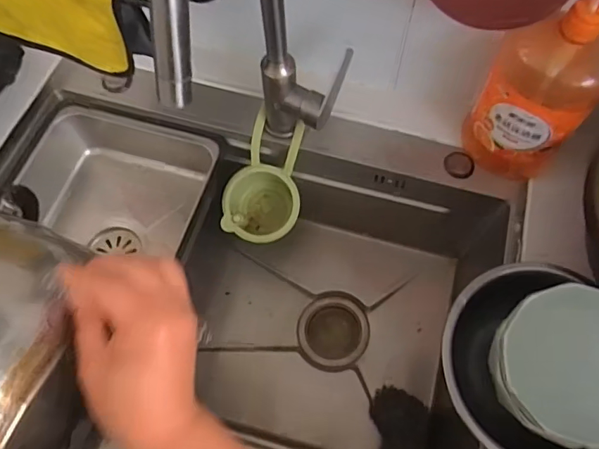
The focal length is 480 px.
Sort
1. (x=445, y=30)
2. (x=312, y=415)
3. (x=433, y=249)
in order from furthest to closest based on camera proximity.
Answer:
1. (x=312, y=415)
2. (x=433, y=249)
3. (x=445, y=30)

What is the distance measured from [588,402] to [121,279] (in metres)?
0.411

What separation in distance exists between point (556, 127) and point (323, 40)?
1.181ft

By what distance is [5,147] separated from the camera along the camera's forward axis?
2.136ft

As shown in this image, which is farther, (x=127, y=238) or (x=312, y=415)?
(x=312, y=415)

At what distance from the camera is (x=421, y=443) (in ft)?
2.157

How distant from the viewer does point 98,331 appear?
30.6 centimetres

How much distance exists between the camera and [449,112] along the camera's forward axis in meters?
0.608

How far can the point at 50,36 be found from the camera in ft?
1.672

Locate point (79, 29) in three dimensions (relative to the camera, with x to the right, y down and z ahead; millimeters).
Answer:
(-208, -186, 473)

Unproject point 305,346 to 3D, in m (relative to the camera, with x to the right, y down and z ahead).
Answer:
(0.011, 0.189, 0.735)

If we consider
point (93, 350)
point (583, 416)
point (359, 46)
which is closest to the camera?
point (93, 350)

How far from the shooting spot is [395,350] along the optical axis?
73.6 centimetres

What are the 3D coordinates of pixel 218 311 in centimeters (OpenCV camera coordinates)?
(-12.5, 13.6, 75.2)

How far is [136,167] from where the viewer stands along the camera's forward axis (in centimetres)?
73.5

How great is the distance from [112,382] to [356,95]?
1.726 ft

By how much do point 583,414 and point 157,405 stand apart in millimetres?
370

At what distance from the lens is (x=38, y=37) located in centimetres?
51.7

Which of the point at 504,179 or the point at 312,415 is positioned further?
the point at 312,415

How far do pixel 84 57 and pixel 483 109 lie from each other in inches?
17.50

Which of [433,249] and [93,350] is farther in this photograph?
[433,249]

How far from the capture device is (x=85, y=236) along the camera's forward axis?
70.2 cm

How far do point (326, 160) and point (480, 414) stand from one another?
0.382 meters
